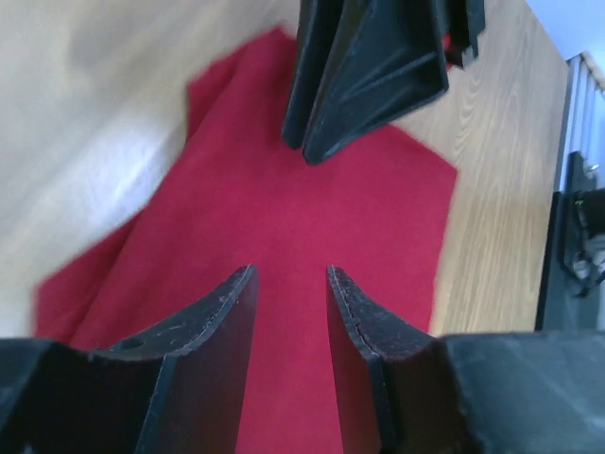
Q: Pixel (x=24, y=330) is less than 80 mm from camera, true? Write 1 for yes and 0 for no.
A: 0
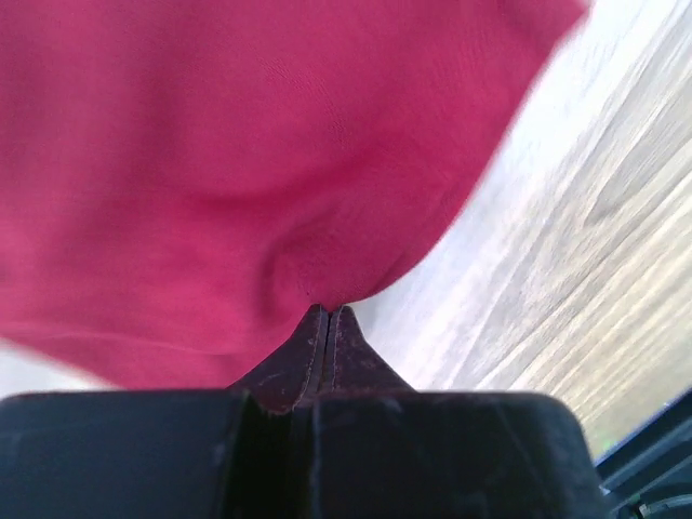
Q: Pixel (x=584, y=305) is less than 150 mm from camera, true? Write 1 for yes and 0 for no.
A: 0
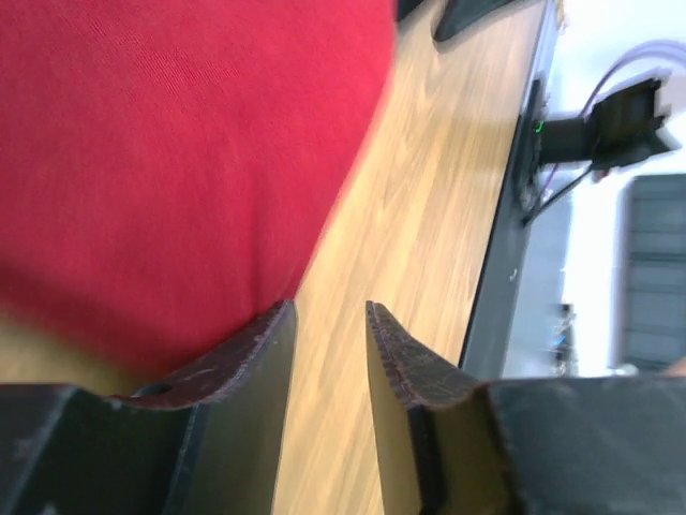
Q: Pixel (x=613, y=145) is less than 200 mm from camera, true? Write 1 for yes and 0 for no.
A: 0
